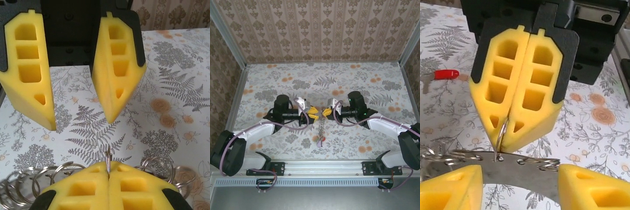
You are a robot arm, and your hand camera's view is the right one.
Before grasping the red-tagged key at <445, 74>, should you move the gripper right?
no
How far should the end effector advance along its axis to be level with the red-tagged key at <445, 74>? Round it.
31 centimeters
